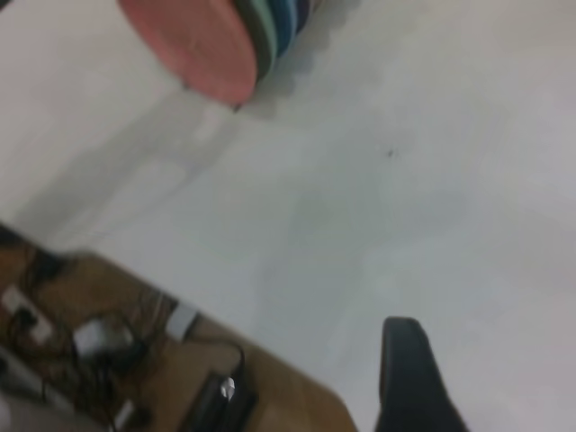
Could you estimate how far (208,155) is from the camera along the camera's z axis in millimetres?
647

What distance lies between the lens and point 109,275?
5.431 feet

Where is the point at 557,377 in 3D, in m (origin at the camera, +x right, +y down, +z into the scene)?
(0.220, 0.126, 0.443)

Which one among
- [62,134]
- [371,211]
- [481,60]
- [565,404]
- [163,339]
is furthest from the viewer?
[163,339]

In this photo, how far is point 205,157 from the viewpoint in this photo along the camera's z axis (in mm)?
647

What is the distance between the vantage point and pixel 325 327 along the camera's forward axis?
51.1 centimetres

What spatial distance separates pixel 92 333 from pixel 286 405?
0.536 m

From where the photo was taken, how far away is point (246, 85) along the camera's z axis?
0.623 meters

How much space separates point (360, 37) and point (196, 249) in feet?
1.072

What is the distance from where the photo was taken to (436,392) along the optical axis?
9.4cm

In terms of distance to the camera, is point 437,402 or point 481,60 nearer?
point 437,402

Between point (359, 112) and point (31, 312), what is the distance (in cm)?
140.6

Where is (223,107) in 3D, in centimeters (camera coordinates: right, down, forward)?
(-7.3, -14.0, 67.7)

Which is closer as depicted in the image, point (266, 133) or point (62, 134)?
point (266, 133)

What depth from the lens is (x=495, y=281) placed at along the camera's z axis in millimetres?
490

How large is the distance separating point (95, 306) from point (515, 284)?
4.517 ft

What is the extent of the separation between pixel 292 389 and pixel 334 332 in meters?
0.956

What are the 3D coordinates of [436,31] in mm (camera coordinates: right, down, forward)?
(179, -221, 644)

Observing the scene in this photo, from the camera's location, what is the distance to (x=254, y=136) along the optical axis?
2.106 feet

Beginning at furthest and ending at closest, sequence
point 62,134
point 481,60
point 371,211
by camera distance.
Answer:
1. point 62,134
2. point 481,60
3. point 371,211

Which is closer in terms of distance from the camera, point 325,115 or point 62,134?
point 325,115

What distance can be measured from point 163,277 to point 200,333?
96.3 cm

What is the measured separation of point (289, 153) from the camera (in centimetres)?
61.7
